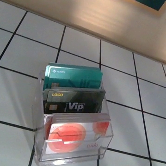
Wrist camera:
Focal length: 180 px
Find the distance between pixel (x=158, y=50) and the camera. Round it. Tell me briefly. -> The camera is separated from pixel (x=158, y=50) by 0.55 m.
What's the camera's distance to pixel (x=126, y=86)? Round it. Tell me briefly. -> In this image, the depth of pixel (x=126, y=86) is roughly 0.41 m.
What's the as-the-crow-flies distance from pixel (x=35, y=124) to pixel (x=126, y=86)? Round it. Tell me briefly. -> The distance separating pixel (x=35, y=124) and pixel (x=126, y=86) is roughly 0.23 m.
what depth is pixel (x=147, y=27) at
Round it. Tell me briefly. -> The camera is separated from pixel (x=147, y=27) by 0.50 m.
Could you estimate how far pixel (x=141, y=84) is from the camera? Round it. Tell me briefly. -> The range from the camera to pixel (x=141, y=84) is 0.44 m.
Estimate depth: pixel (x=10, y=134). Round it. Tell me briefly. -> The camera sees pixel (x=10, y=134) at a depth of 0.25 m.
